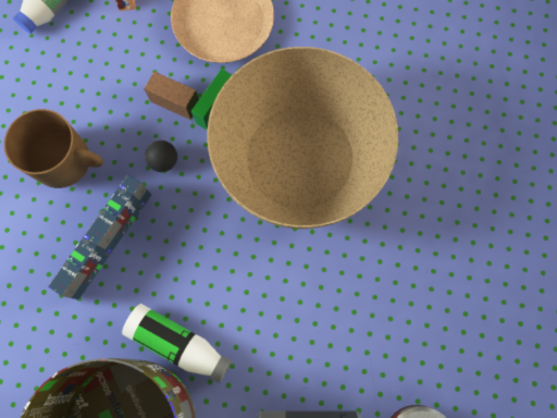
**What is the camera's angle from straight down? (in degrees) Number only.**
13

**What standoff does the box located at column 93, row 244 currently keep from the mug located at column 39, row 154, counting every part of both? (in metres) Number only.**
0.045

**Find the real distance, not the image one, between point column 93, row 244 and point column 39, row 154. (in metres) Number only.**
0.173

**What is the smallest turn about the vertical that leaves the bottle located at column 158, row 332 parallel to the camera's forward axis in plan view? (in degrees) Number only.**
61

